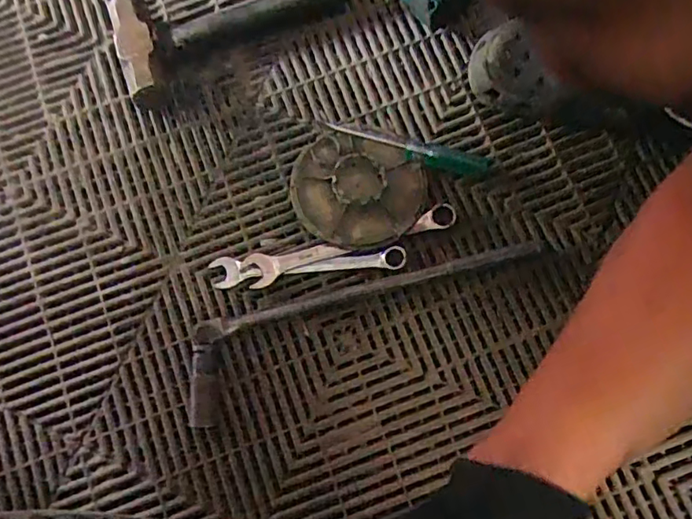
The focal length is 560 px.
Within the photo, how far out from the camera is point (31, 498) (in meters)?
0.546

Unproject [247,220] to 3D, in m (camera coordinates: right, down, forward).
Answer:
(-0.106, -0.042, 0.608)

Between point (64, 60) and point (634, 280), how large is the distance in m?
0.621

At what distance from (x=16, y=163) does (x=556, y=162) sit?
0.583m

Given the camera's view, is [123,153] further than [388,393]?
Yes

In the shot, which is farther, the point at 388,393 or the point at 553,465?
the point at 388,393

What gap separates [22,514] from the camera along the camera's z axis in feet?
1.254

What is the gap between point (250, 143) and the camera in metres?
0.626

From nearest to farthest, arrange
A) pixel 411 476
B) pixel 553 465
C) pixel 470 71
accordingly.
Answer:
pixel 553 465 → pixel 411 476 → pixel 470 71

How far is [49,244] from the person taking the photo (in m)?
0.599

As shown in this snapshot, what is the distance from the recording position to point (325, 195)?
0.588m

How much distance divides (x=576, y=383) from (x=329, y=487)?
33.8 cm

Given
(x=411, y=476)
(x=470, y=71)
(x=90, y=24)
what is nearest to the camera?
(x=411, y=476)

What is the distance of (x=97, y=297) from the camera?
0.586 meters

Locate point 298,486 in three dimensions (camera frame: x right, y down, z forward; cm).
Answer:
(-4.6, 22.0, 54.7)

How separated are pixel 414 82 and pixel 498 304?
0.266m

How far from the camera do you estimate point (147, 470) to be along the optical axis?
55.2 centimetres

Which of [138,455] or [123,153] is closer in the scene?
[138,455]

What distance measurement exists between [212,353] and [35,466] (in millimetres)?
206

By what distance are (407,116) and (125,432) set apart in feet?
1.458

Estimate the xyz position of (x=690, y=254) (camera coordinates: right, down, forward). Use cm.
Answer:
(17.6, -0.3, 28.8)

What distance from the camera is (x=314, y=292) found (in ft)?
1.920

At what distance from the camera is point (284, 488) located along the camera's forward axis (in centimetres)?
54.7
